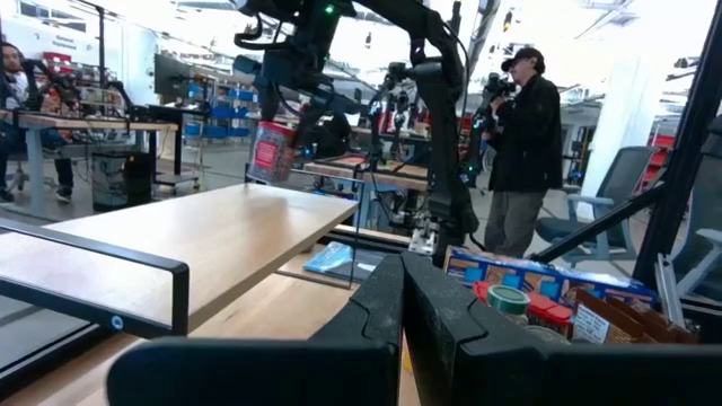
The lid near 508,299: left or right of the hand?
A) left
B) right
B)
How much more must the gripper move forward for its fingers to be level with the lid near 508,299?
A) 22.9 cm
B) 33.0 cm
A)
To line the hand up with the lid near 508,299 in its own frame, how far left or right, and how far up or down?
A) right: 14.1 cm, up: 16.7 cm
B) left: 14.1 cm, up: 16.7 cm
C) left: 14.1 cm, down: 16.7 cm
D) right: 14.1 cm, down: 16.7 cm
D)
